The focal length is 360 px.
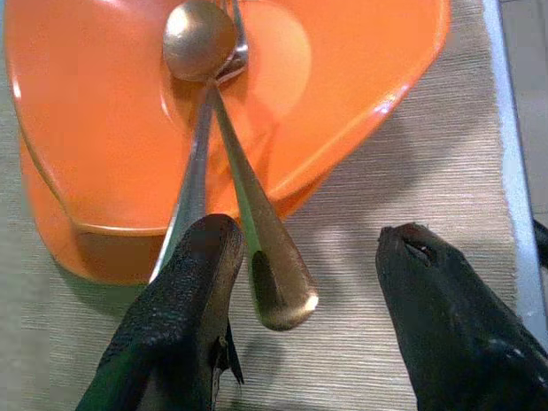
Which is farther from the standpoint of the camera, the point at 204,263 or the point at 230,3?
the point at 230,3

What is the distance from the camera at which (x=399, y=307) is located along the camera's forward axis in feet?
0.289

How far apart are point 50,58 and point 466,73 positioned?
0.682ft

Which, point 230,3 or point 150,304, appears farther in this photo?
point 230,3

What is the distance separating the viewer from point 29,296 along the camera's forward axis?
0.249m

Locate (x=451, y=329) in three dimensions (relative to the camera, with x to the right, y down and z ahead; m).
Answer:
(0.032, 0.022, 0.065)

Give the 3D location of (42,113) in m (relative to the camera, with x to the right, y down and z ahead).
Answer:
(-0.108, -0.043, 0.170)

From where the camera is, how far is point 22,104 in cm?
16.6

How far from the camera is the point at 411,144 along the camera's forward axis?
182mm

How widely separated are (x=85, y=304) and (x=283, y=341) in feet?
0.440

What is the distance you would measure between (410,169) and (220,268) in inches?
5.30

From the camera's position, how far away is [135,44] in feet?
0.682

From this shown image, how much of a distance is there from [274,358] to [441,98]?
0.157 m

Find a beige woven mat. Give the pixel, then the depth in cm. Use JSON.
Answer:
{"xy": [408, 186], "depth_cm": 18.0}

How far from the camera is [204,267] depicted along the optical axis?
0.238ft

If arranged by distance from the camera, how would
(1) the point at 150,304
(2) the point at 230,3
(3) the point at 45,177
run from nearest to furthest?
(1) the point at 150,304 < (3) the point at 45,177 < (2) the point at 230,3

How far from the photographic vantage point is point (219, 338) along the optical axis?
2.98 inches

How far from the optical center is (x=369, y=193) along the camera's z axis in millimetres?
184
